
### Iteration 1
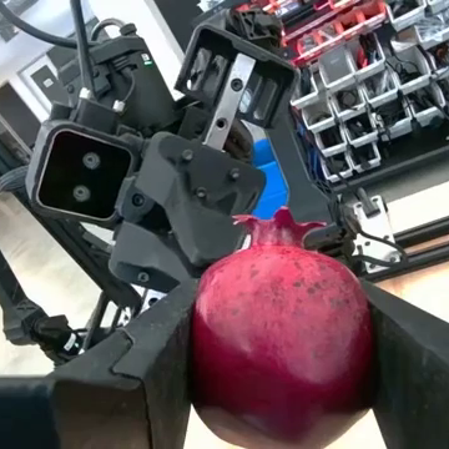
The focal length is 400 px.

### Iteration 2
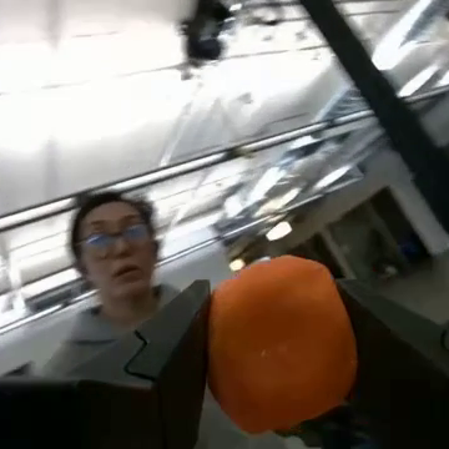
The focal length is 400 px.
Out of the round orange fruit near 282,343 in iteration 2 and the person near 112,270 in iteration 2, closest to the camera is the round orange fruit.
